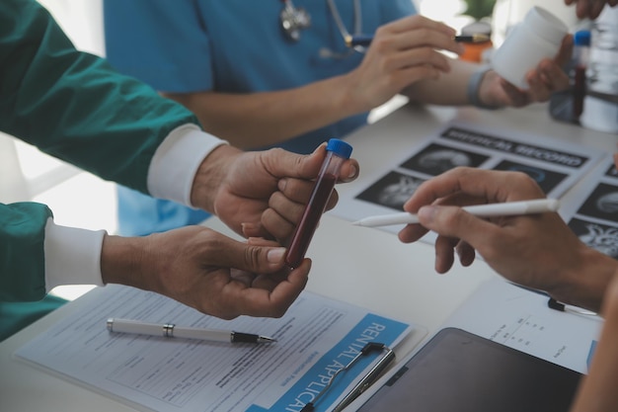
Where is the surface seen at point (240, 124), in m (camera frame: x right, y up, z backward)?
(-0.12, 0.14, -1.29)

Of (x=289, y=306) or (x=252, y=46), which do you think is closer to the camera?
(x=289, y=306)

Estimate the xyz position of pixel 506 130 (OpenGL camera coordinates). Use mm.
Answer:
(342, 130, -1276)

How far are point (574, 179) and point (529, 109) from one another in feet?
0.95

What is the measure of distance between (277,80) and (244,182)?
0.44 meters

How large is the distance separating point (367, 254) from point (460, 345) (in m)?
0.24

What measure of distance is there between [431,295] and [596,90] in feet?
2.08

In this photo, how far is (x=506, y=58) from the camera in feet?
3.77

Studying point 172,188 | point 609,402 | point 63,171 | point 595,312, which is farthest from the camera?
point 63,171

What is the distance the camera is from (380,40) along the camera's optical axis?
1.18m

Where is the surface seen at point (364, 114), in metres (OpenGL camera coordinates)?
(0.11, 0.18, -1.48)

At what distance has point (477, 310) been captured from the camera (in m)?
0.84

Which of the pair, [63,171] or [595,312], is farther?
[63,171]

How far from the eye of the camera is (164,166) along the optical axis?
102 cm

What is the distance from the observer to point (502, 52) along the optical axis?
1.15 metres

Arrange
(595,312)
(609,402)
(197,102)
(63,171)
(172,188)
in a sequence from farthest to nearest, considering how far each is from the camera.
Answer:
1. (63,171)
2. (197,102)
3. (172,188)
4. (595,312)
5. (609,402)

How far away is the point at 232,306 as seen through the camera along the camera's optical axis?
0.76 metres

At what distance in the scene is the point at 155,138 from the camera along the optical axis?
3.32 feet

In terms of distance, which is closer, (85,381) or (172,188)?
(85,381)

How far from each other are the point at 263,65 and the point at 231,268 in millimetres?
597

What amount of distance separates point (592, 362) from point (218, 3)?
93 cm

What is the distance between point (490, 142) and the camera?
1.23m

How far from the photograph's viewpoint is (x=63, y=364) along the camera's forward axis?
2.60ft
